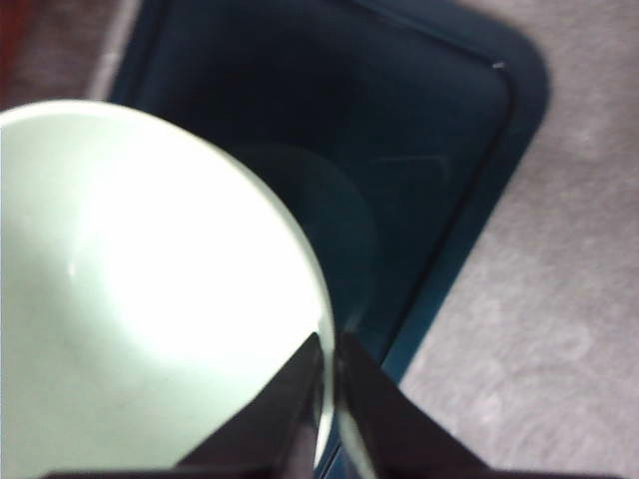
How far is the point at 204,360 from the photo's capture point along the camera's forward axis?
15.8 cm

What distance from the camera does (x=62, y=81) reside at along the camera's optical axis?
0.642ft

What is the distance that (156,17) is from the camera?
0.18m

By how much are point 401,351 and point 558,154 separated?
0.312 ft

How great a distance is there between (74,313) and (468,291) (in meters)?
0.14

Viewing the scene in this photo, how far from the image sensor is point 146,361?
0.16m

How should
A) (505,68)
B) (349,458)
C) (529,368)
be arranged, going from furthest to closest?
1. (529,368)
2. (505,68)
3. (349,458)

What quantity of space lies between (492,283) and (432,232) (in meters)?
0.03

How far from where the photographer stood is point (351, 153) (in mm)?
176

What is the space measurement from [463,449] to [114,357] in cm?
13.2

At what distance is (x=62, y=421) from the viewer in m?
0.15

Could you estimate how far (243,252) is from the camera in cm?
14.8

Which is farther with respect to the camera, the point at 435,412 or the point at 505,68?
the point at 435,412

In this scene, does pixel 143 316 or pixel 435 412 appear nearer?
pixel 143 316

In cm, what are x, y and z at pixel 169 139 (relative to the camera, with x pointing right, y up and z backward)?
(-3.9, 2.4, -11.1)

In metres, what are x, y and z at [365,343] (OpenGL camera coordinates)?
(0.015, -0.043, -0.184)

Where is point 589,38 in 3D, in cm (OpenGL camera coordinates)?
(9.2, 7.1, -16.0)

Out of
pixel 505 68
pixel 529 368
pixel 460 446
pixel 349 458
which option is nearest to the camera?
pixel 460 446

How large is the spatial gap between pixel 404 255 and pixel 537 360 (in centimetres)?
6.6

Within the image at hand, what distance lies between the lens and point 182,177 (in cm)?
13.9

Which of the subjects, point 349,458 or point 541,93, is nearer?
point 349,458

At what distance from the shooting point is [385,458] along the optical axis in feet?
0.23

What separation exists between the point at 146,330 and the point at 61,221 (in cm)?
4.7
